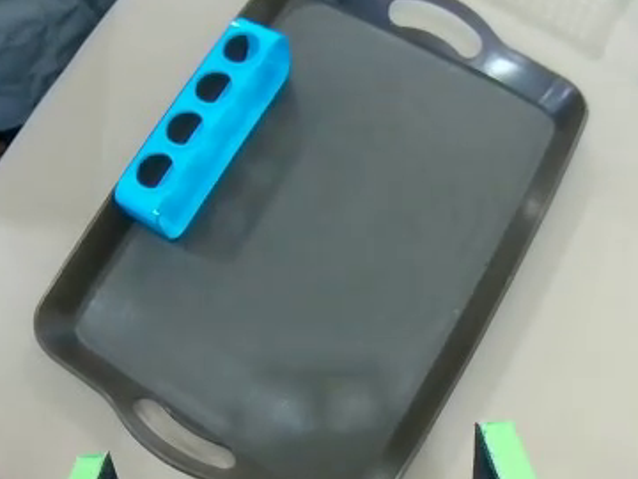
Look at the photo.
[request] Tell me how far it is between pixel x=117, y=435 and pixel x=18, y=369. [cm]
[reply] 9.9
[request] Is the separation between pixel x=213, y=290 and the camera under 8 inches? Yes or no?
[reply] No.
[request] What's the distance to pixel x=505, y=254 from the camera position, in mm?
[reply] 459
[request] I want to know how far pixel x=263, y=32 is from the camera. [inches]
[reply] 18.4
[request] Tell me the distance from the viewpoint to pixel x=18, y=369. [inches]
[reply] 18.1
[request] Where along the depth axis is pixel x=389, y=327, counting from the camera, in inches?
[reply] 18.1
